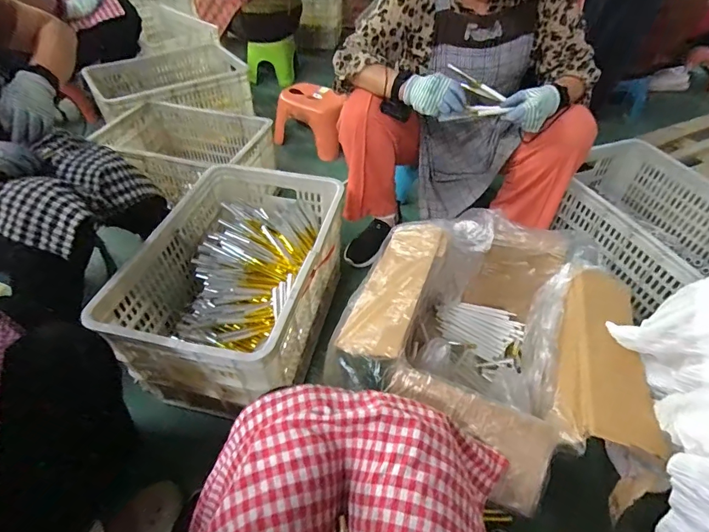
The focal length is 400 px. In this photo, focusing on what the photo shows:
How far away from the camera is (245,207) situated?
106.2cm

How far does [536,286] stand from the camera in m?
0.906

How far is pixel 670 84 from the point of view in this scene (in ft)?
6.882

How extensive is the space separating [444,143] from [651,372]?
0.716 metres

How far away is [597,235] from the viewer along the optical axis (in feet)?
3.305

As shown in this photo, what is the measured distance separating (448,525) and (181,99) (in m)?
1.497

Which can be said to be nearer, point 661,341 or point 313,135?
point 661,341

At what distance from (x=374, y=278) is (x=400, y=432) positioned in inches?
14.49

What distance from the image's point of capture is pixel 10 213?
2.325ft

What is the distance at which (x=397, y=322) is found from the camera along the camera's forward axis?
687 millimetres

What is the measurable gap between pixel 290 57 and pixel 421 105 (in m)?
1.457

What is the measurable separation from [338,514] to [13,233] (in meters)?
0.737

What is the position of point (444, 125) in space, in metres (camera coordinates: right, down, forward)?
(0.246, -0.381, 1.085)

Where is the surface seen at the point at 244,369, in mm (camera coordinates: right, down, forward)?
(-187, 177, 678)

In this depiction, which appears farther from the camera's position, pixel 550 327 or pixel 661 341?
pixel 550 327

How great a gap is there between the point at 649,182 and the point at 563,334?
74.2 cm

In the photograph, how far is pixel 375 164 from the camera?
1.015m

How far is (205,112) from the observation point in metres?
1.238

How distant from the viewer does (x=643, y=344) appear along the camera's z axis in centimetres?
65.3

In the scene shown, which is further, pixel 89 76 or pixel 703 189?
pixel 89 76

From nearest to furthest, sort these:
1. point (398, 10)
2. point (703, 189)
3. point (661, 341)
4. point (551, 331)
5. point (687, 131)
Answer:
point (661, 341), point (551, 331), point (398, 10), point (703, 189), point (687, 131)

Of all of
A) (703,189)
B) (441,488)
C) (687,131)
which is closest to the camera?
(441,488)

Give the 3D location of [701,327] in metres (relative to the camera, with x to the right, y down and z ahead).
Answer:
(0.500, 0.089, 0.575)
